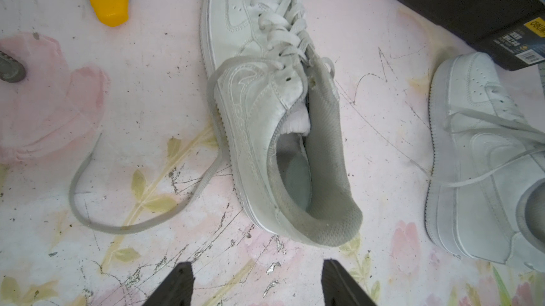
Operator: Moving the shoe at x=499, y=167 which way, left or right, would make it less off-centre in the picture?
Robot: Left.
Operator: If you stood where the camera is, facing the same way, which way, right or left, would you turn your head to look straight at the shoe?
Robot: Right.
